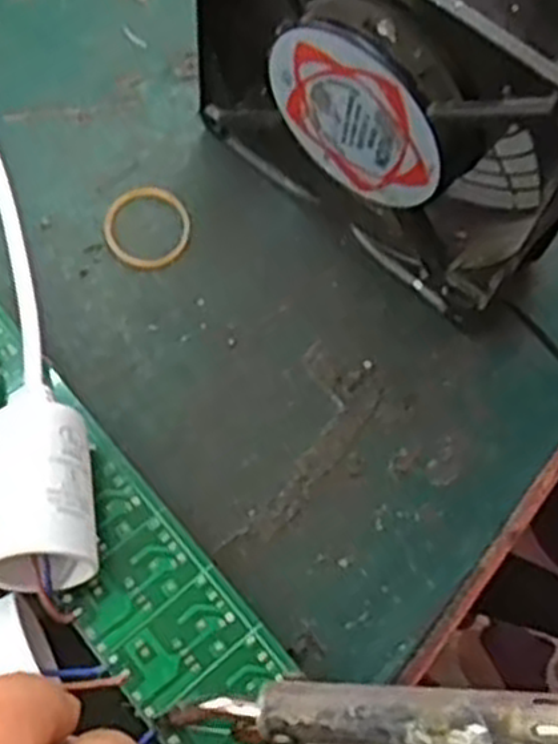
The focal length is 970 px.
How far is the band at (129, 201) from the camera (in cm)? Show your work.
Edges: (102, 228), (192, 228)
True span ~ 3.0 cm
Span in pixels = 192 - 102 = 90 px
Depth = focal length * true span / span in pixels = 970 * 3.0 / 90 = 32.3 cm
